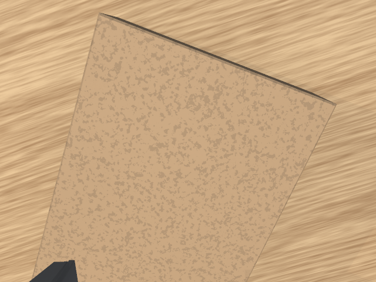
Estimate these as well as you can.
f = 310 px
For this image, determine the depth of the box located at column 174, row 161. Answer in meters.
0.130 m
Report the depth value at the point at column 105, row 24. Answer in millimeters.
114 mm
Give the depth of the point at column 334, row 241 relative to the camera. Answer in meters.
0.174 m
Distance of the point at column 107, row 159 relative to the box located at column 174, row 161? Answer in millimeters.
27 mm
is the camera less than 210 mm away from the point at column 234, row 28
Yes
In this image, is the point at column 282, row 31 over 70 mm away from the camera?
Yes
